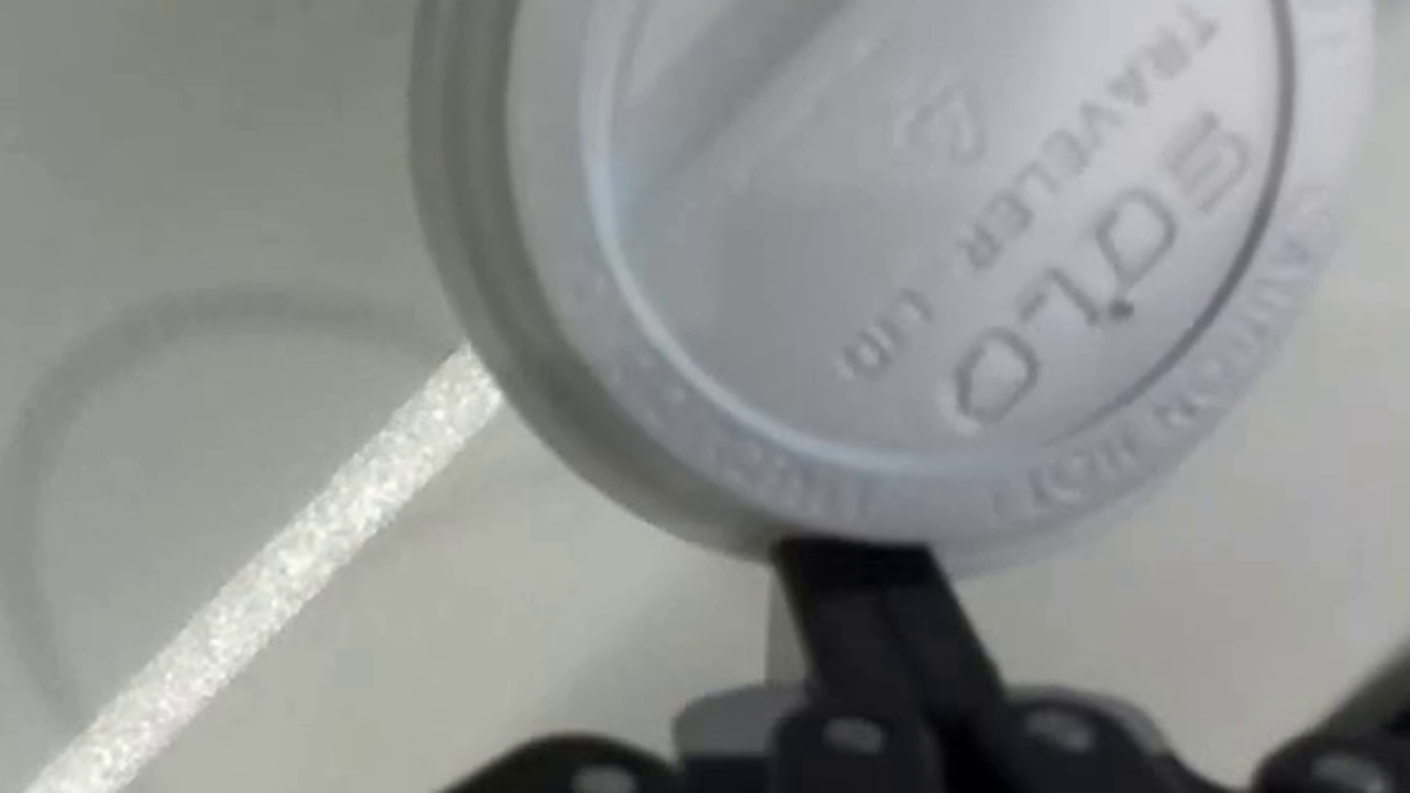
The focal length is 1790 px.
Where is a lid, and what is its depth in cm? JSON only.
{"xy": [957, 74], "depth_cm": 14.9}
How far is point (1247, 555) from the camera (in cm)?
31.3
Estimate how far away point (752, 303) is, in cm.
15.2
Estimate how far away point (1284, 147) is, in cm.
15.2
